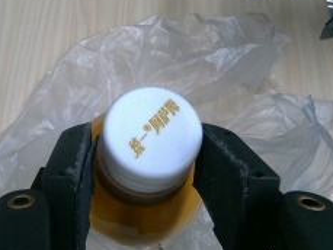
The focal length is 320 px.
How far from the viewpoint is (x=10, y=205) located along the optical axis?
62mm

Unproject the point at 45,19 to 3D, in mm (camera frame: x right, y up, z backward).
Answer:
(-121, 107, -305)

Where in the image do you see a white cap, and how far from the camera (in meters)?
(151, 135), 0.078 meters

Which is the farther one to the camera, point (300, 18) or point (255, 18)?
point (300, 18)

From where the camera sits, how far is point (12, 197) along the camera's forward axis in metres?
0.065

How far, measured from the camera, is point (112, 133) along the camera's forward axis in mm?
76

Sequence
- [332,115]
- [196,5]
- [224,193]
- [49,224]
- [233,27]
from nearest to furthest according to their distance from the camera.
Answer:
1. [49,224]
2. [224,193]
3. [332,115]
4. [233,27]
5. [196,5]

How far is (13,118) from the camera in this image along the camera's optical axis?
257mm

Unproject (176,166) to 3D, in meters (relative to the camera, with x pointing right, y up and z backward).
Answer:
(0.002, -0.010, -0.077)

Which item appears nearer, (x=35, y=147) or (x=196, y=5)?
(x=35, y=147)

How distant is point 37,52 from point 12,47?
2.5 cm

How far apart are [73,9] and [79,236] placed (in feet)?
0.964

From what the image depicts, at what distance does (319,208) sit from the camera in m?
0.071

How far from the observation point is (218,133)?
0.092m

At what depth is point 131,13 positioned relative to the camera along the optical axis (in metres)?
0.326

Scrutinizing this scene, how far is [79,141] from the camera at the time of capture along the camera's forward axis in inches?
3.35

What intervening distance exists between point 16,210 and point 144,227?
45 millimetres

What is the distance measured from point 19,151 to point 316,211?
0.180 metres
